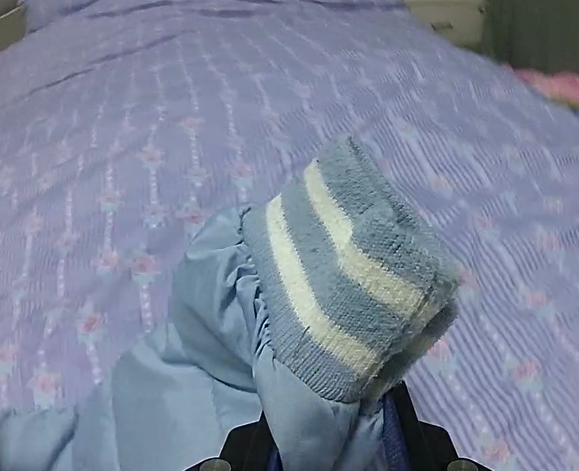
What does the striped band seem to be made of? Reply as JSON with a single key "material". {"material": "knit fabric"}
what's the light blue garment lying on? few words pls a patterned purple-blue bedspread
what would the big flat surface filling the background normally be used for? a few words sleeping or lying on
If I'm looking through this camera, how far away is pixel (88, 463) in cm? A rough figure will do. Approximately 17 cm.
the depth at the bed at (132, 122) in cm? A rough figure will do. The camera is 56 cm from the bed at (132, 122).
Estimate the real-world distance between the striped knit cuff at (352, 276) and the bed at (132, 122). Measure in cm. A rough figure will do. ~56 cm
